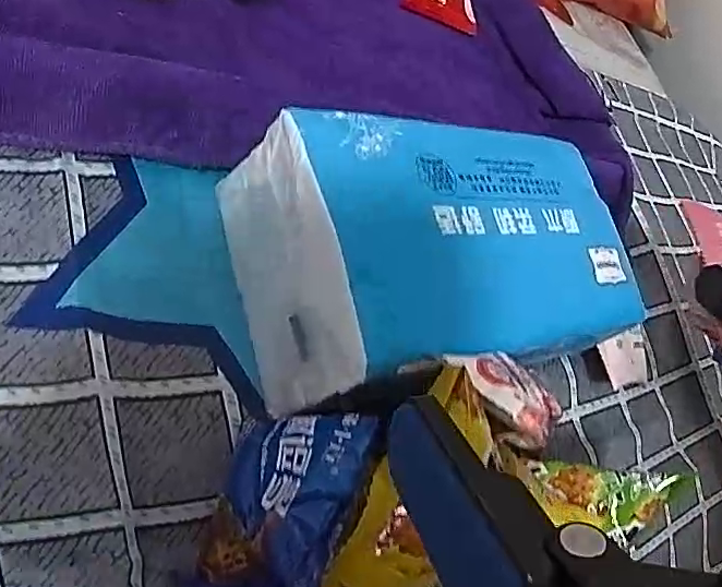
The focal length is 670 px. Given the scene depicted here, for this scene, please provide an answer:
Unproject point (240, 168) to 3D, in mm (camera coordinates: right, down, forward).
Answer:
(-41, -43, 225)

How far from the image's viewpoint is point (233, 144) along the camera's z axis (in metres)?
0.227

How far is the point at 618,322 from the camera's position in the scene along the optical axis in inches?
10.04

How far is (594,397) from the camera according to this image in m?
0.314

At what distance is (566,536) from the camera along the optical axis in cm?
8.3

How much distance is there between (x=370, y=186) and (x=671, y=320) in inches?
10.59

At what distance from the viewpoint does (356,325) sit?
0.589 ft

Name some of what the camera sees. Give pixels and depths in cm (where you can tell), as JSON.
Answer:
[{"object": "purple towel", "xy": [180, 47]}, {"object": "blue tissue pack", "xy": [431, 254], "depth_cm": 20.0}]

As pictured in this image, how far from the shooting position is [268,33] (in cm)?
28.9

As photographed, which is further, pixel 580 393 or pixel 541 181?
pixel 580 393

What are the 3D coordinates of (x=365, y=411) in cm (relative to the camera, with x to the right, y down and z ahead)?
(0.2, 3.6, 20.2)

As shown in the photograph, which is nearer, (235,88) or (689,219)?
(235,88)

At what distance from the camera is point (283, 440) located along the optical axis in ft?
0.588

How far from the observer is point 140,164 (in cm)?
22.3

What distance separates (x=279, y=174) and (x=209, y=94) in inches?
1.48

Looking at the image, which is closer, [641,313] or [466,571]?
[466,571]

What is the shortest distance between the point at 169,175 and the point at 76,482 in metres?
0.114

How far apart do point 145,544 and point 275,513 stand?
1.60 inches
